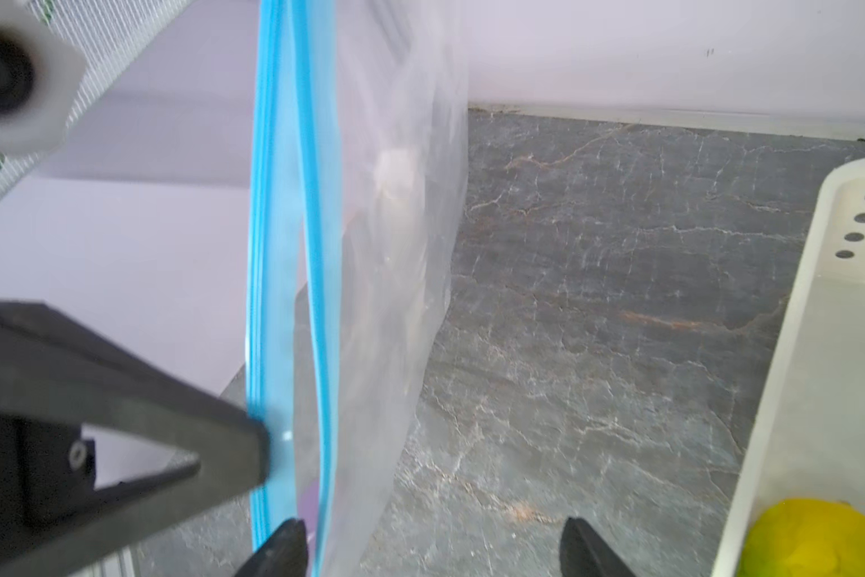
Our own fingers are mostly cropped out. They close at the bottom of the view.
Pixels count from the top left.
the white basket at (860,425) ahead of fingertips along the gripper's axis:
10.9 cm
the white basket at (860,425) horizontal side vs hand:
right
